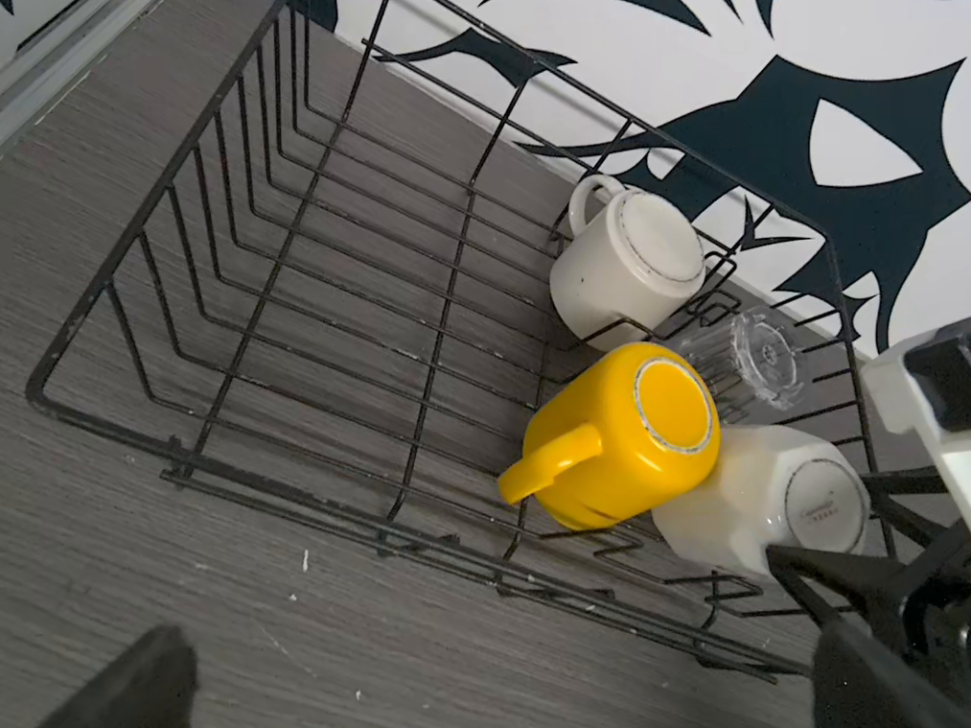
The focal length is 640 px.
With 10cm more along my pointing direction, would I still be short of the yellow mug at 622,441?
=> Yes.
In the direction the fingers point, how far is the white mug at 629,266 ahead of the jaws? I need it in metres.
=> 0.316
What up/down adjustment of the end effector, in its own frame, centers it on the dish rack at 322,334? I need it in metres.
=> down 0.109
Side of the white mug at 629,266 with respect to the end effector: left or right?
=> right
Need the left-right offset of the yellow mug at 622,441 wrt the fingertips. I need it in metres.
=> right 0.066
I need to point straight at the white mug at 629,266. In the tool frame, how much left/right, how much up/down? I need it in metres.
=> right 0.090, down 0.078
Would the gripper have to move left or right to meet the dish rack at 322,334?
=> left
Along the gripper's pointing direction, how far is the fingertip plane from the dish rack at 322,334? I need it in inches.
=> 11.3
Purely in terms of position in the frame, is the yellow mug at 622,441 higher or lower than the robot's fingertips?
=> Higher.
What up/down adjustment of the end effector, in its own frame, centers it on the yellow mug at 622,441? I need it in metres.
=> down 0.113
